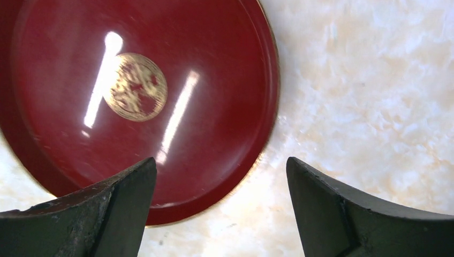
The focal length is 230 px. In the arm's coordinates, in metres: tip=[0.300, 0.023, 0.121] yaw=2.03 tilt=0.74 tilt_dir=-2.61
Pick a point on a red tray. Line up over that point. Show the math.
Red tray: at (139, 78)
Going straight down, the gripper lands at: (229, 136)
Gap right in the image ≈ -0.097 m
Gap up in the image ≈ 0.061 m
Image right, in the arm's axes = (cos(yaw), sin(yaw)) = (cos(2.03), sin(2.03)) = (-0.443, 0.896)
Image up, in the arm's axes = (-sin(yaw), cos(yaw)) = (-0.896, -0.443)
Move = gap right · image right + gap up · image up = -0.097 · (-0.443, 0.896) + 0.061 · (-0.896, -0.443) = (-0.012, -0.114) m
New position = tip + move = (0.300, 0.023) + (-0.012, -0.114) = (0.288, -0.091) m
Length of the move = √((-0.012)² + (-0.114)²) = 0.115 m
Lined up to begin with (within 0.02 m)? 0.115 ≥ 0.02, so no
